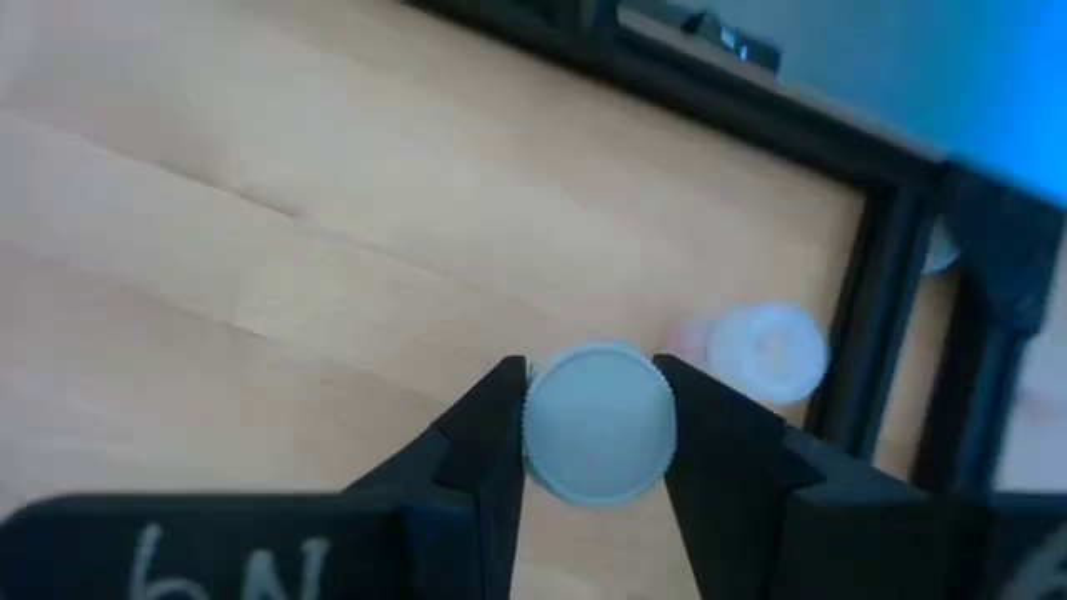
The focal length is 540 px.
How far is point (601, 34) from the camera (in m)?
0.208
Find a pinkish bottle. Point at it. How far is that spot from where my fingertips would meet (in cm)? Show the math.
Where the fingertips would meet: at (585, 388), depth: about 10.9 cm
Pinkish bottle: at (767, 352), depth: about 16.3 cm
Ahead = object depth - fingertip depth = 16.3 - 10.9 = 5.4 cm
Right of the fingertips: about 6.1 cm
Down from the fingertips: about -0.2 cm
Straight-line distance = sqrt(ahead^2 + right^2 + down^2) = sqrt(5.4^2 + 6.1^2 + (-0.2)^2) = 8.1 cm
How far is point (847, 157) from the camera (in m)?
0.226
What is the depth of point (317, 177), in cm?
20.9
